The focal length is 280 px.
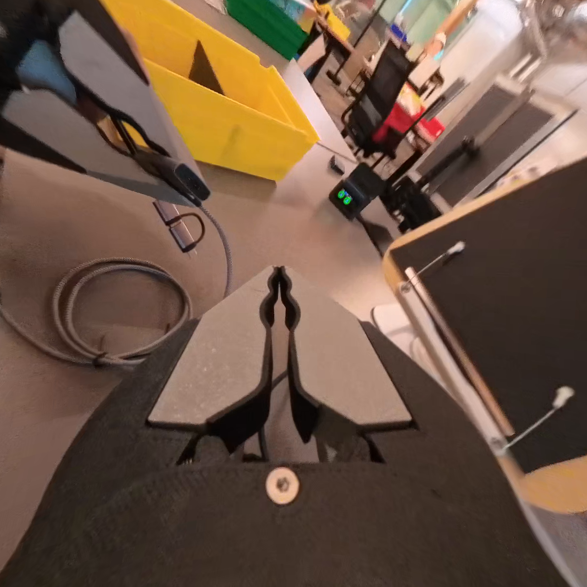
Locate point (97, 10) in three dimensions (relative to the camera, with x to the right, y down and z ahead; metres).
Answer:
(-0.101, -0.145, 0.138)

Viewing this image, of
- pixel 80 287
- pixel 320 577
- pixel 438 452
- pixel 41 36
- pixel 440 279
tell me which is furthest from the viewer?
pixel 440 279

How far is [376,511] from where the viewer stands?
0.047 meters

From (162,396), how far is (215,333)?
25 mm

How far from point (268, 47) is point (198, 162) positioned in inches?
35.42

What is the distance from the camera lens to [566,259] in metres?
0.338

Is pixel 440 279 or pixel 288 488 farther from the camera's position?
pixel 440 279

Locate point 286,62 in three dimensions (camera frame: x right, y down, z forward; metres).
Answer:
(-0.032, -0.851, 1.033)

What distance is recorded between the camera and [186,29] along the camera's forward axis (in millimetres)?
418

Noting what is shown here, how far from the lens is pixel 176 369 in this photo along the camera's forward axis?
75mm

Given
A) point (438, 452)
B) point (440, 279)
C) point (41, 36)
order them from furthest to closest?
point (440, 279) > point (41, 36) > point (438, 452)

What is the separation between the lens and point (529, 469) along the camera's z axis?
29.9 cm

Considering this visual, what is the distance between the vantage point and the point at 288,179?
21.60 inches

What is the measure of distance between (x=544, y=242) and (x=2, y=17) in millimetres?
494

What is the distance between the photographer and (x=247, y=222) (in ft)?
1.319

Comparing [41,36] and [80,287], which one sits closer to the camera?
[41,36]

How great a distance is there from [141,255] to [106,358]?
11.2 centimetres

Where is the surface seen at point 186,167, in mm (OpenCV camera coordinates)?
(-68, -79, 173)

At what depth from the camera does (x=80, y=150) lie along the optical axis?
0.152m

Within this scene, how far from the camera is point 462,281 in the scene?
364mm

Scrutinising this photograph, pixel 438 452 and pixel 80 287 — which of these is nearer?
pixel 438 452

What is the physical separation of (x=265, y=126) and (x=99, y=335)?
340mm

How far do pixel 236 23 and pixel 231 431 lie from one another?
4.199 ft
